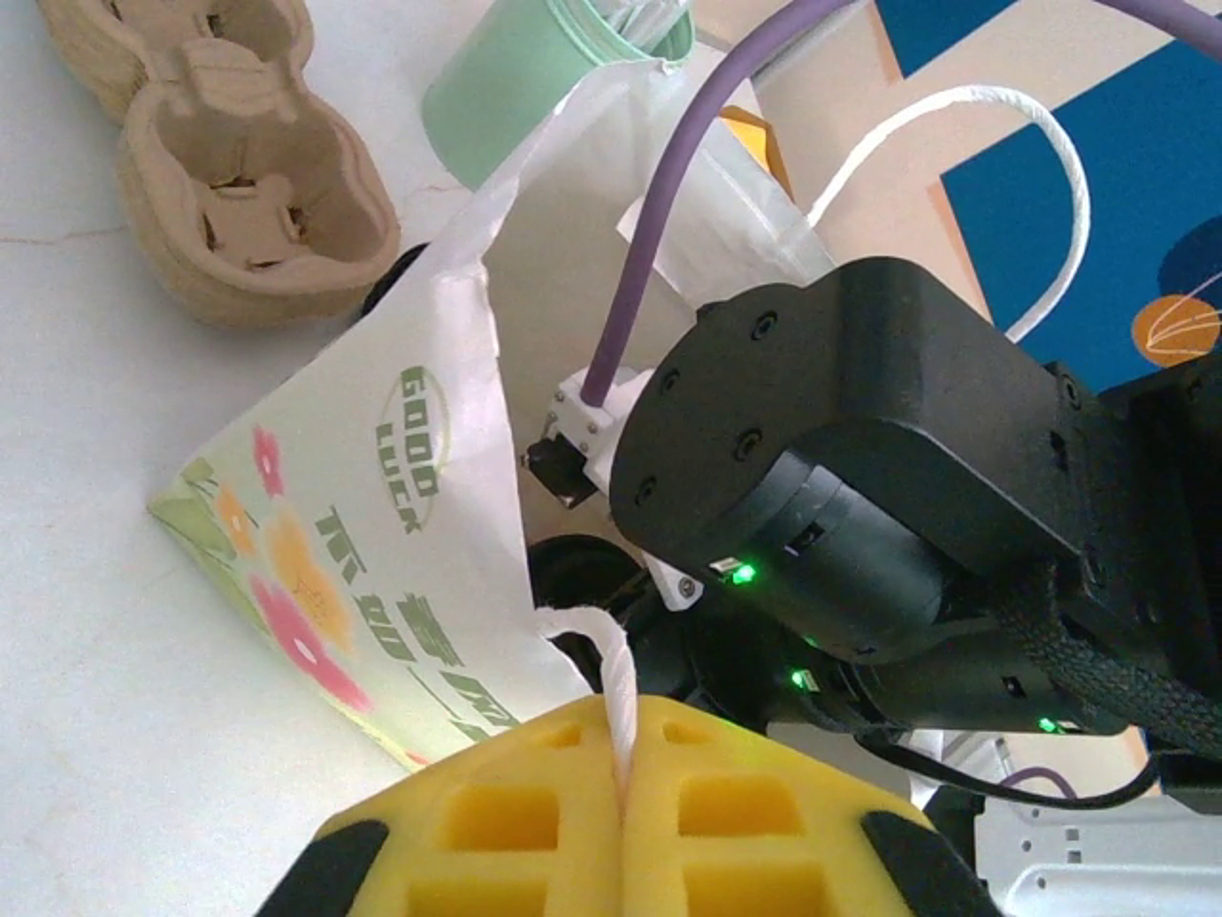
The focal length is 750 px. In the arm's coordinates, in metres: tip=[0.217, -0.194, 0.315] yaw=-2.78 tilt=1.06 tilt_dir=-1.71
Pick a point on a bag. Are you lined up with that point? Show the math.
Bag: at (350, 514)
Where the gripper would land if lowered vertically: (144, 779)
Error right in the picture ~ -0.002 m
Error up in the picture ~ 0.059 m
Picture right, in the arm's axes = (cos(yaw), sin(yaw)) = (cos(-2.78), sin(-2.78)) = (-0.935, -0.354)
Picture up, in the arm's axes = (-sin(yaw), cos(yaw)) = (0.354, -0.935)
Move = error right * picture right + error up * picture up = -0.002 * (-0.935, -0.354) + 0.059 * (0.354, -0.935) = (0.023, -0.054) m
Target = tip + move = (0.217, -0.194) + (0.023, -0.054) = (0.240, -0.248) m
Distance to move = sqrt(0.023**2 + (-0.054)**2) = 0.059 m
Lined up (within 0.02 m)? 0.059 >= 0.02, so no
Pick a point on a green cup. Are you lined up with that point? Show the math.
Green cup: at (531, 48)
Where the gripper would land if lowered vertically: (144, 779)
Error right in the picture ~ 0.088 m
Error up in the picture ~ 0.382 m
Picture right, in the arm's axes = (cos(yaw), sin(yaw)) = (cos(-2.78), sin(-2.78)) = (-0.935, -0.354)
Picture up, in the arm's axes = (-sin(yaw), cos(yaw)) = (0.354, -0.935)
Move = error right * picture right + error up * picture up = 0.088 * (-0.935, -0.354) + 0.382 * (0.354, -0.935) = (0.053, -0.388) m
Target = tip + move = (0.217, -0.194) + (0.053, -0.388) = (0.270, -0.582) m
Distance to move = sqrt(0.053**2 + (-0.388)**2) = 0.392 m
Lined up (within 0.02 m)? 0.392 >= 0.02, so no
